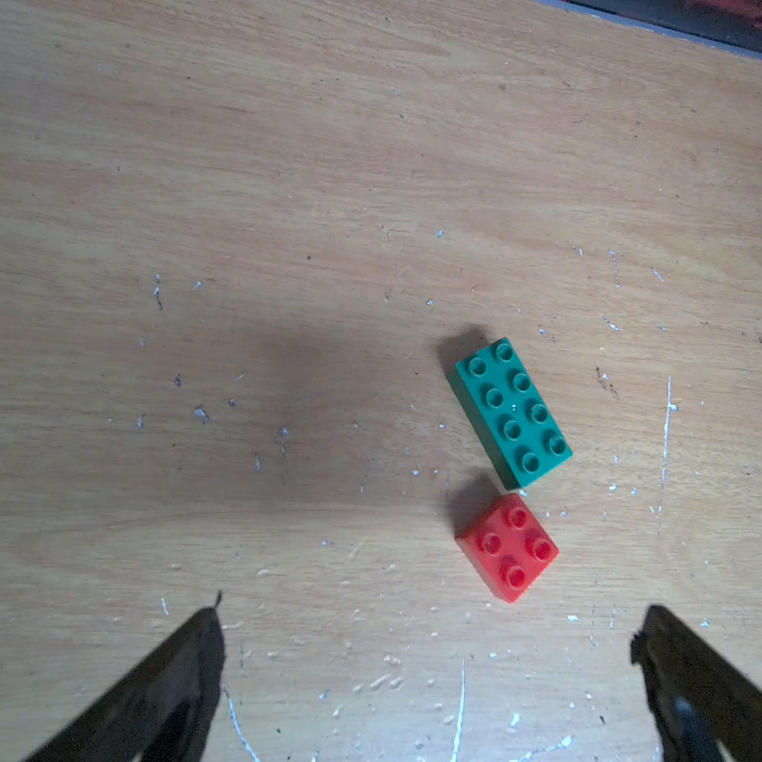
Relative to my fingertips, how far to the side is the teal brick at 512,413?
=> The horizontal offset in the image from the tool tip to the teal brick at 512,413 is 4.6 centimetres to the right.
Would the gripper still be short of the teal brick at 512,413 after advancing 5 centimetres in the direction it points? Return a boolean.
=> true
